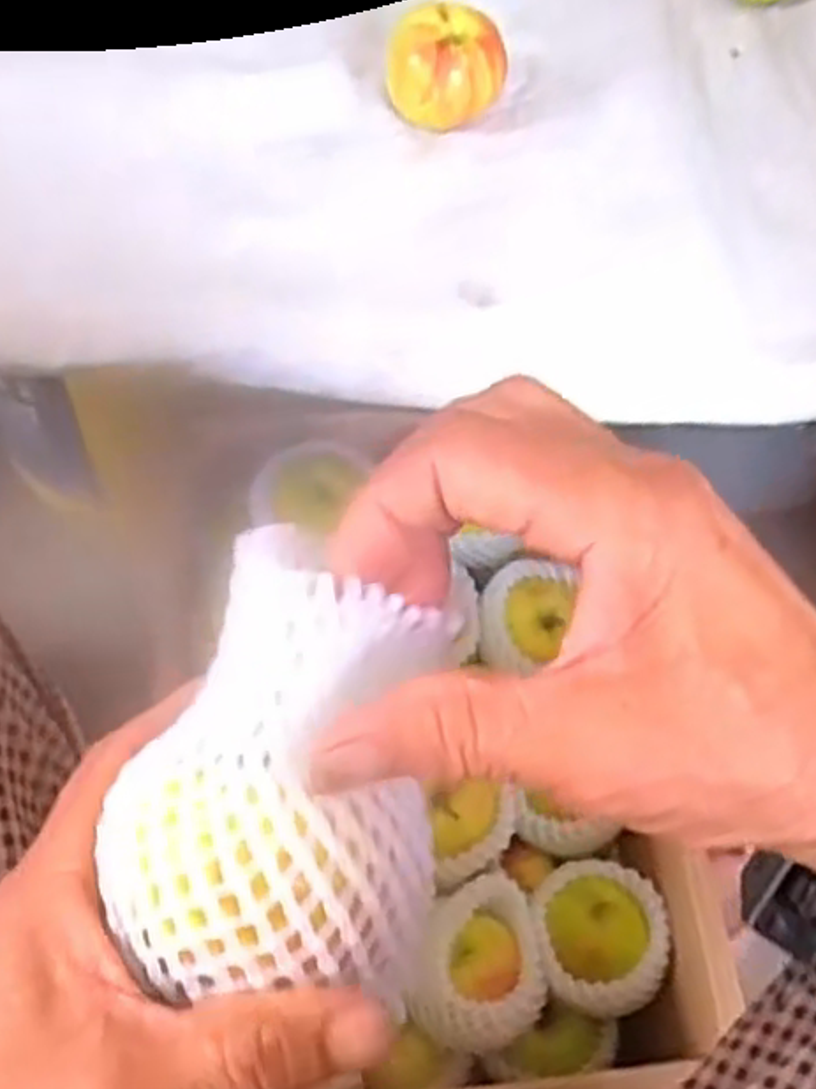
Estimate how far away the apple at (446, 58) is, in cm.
59.7
